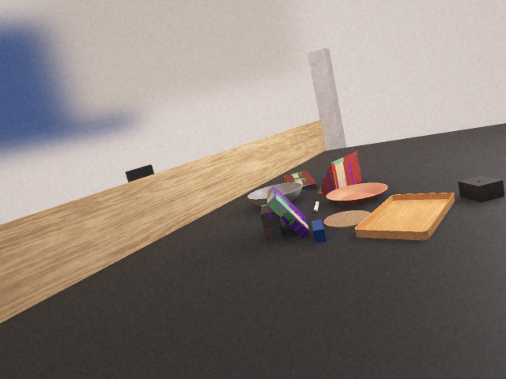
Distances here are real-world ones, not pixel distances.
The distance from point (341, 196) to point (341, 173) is 9.4 cm.
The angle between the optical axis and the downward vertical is 79 degrees.
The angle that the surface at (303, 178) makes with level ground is 9 degrees.
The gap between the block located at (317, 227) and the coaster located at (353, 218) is 1.9 cm.
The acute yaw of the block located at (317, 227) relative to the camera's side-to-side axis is 84 degrees.
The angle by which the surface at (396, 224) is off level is 0 degrees.
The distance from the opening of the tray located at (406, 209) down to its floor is 1.4 cm.
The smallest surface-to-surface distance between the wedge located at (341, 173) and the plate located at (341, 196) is 1.7 cm.
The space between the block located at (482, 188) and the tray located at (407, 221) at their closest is 2.0 cm.
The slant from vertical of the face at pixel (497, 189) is 0 degrees.
